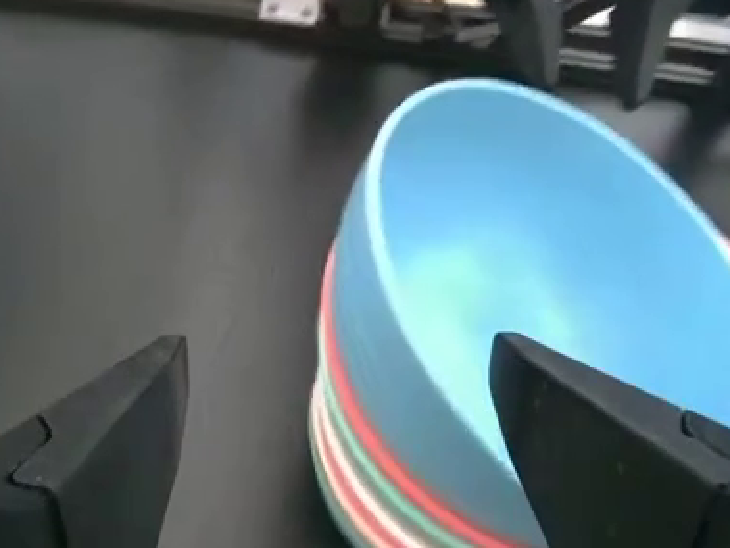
<question>Does pixel (x=719, y=91) or pixel (x=62, y=87) sit farther from the camera? Reply in plain English.</question>
<answer>Pixel (x=719, y=91) is more distant.</answer>
<question>What is the depth value of pixel (x=214, y=4)? Reply in plain English.</question>
<answer>Its depth is about 55.0 centimeters.</answer>
<question>Depth-wise, which is further back, pixel (x=196, y=522) or pixel (x=10, y=264)? Reply in plain English.</question>
<answer>The more distant is pixel (x=10, y=264).</answer>
<question>How far from the camera would you say pixel (x=47, y=345) is? Reply in plain English.</question>
<answer>Pixel (x=47, y=345) sits about 35.0 centimeters away.</answer>
<question>How far off is pixel (x=609, y=224) from whoever took this picture? Reply in plain English.</question>
<answer>About 25.6 centimeters.</answer>
<question>I need the actual distance from pixel (x=47, y=345) to pixel (x=196, y=522), not the on-screen one. Reply in plain English.</question>
<answer>Close to 13.7 centimeters.</answer>
